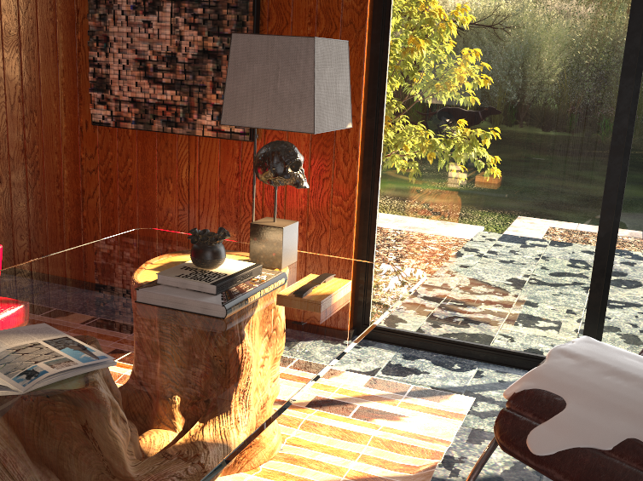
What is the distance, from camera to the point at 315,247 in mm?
3582

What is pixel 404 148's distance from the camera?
3397mm

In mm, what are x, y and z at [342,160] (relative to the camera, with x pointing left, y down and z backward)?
(-96, -364, -3441)

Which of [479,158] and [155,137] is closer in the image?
[479,158]

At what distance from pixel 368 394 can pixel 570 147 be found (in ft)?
4.33

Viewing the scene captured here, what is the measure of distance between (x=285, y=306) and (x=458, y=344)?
1586mm

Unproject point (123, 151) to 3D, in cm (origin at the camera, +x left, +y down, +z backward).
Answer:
(101, -45, -390)

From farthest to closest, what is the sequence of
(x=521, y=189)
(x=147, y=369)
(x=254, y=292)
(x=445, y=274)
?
(x=445, y=274) → (x=521, y=189) → (x=254, y=292) → (x=147, y=369)

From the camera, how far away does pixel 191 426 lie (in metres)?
1.41

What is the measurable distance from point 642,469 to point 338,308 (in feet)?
2.85

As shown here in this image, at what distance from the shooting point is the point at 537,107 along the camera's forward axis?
10.3ft

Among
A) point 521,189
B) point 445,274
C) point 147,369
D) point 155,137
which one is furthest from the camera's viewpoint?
point 155,137

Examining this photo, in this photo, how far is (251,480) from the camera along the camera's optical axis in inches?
93.8

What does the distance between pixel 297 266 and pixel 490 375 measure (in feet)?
4.09

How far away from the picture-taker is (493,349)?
135 inches

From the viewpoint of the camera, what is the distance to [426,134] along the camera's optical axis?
335 cm

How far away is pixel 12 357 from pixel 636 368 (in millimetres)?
1558

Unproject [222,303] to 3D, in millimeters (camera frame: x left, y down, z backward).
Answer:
(259, 165, -1984)

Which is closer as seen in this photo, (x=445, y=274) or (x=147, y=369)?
(x=147, y=369)

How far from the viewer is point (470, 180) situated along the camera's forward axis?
331cm

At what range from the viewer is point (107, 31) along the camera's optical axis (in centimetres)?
373

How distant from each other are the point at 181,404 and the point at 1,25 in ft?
10.6

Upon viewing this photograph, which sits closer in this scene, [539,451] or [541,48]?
[539,451]
